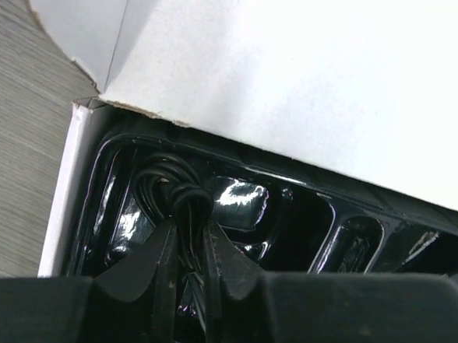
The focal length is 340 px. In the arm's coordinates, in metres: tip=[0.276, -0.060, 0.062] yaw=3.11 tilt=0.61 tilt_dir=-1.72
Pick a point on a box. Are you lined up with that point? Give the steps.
Box: pixel (343, 85)
Going straight down, the gripper lands at: (186, 224)
Offset right in the picture ≈ 0.058 m
Offset up in the picture ≈ 0.061 m
Picture right, in the arm's axes = (cos(yaw), sin(yaw)) = (cos(3.11), sin(3.11)) = (-1.000, 0.032)
Picture up, in the arm's axes = (-sin(yaw), cos(yaw)) = (-0.032, -1.000)
Move = offset right × picture right + offset up × picture up = 0.058 × (-1.000, 0.032) + 0.061 × (-0.032, -1.000) = (-0.060, -0.059) m
New position = tip + move = (0.276, -0.060) + (-0.060, -0.059) = (0.216, -0.119) m
Length of the move = √((-0.060)² + (-0.059)²) = 0.084 m
Lined up (within 0.02 m)? 0.084 ≥ 0.02, so no
